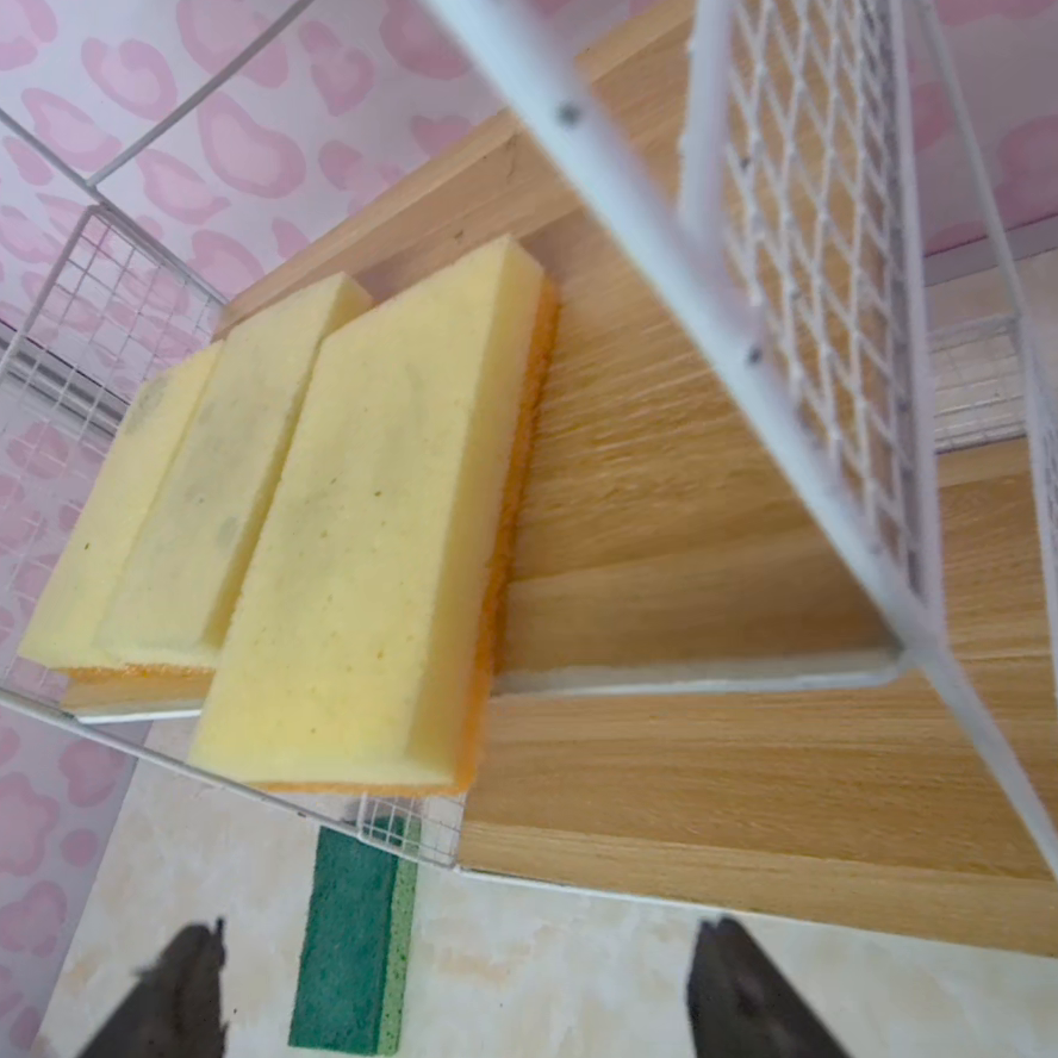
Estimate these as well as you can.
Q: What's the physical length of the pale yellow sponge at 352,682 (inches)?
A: about 4.5 inches
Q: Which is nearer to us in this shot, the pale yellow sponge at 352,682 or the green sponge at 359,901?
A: the pale yellow sponge
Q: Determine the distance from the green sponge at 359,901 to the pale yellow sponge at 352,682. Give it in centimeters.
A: about 36.6 centimeters
